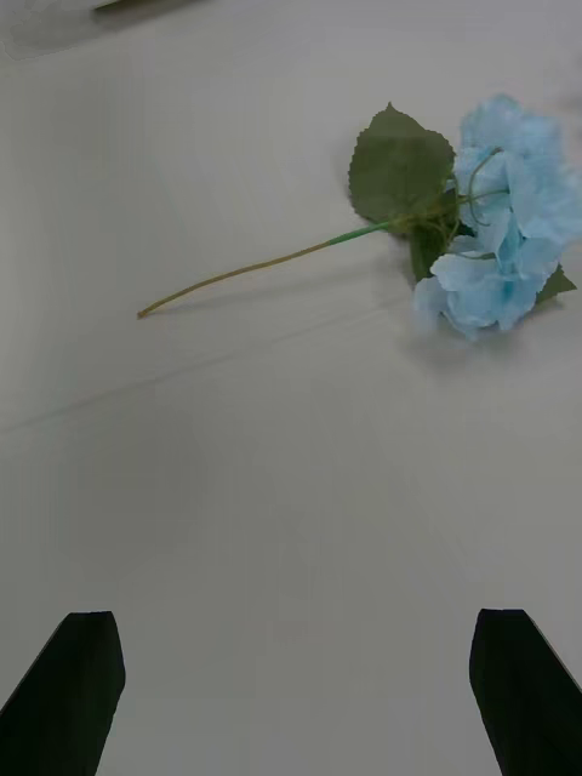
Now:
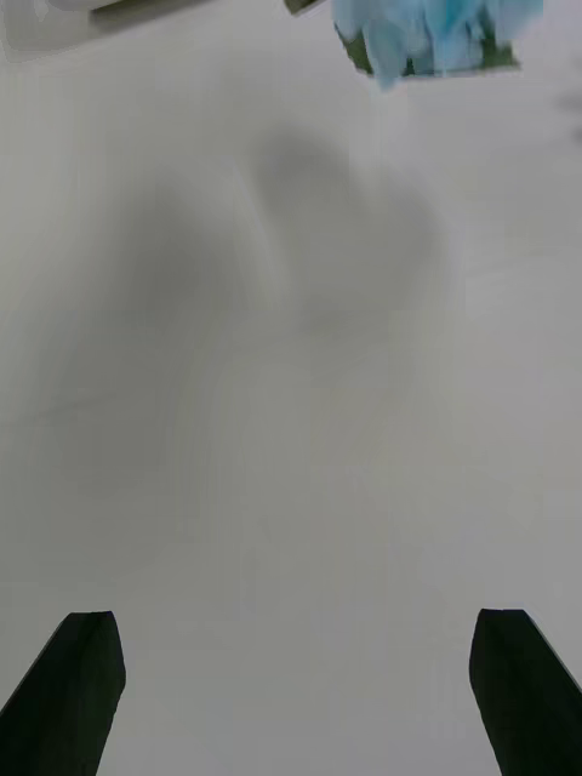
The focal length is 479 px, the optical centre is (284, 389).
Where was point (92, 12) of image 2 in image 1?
[95, 11]
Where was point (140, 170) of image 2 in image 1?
[141, 169]
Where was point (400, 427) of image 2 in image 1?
[401, 429]
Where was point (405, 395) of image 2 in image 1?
[406, 397]
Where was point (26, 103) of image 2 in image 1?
[27, 101]
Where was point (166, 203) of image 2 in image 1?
[168, 202]
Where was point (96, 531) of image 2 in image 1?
[96, 531]
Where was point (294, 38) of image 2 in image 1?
[297, 37]
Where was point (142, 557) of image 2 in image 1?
[142, 557]
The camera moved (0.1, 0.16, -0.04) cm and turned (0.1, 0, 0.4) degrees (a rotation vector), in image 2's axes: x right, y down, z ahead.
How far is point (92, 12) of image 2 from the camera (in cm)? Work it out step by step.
In image 1: (95, 11)
Lens distortion: too large to triangulate
Depth by eye: about 53.2 cm
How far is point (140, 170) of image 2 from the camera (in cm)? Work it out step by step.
In image 1: (141, 169)
Lens distortion: small
Without the rotation = (141, 169) rotated by (-0.1, 0, -0.4) degrees = (140, 171)
Shift in y = 171 - 170 = 1 px, too small to triangulate
Depth by eye: about 42.5 cm
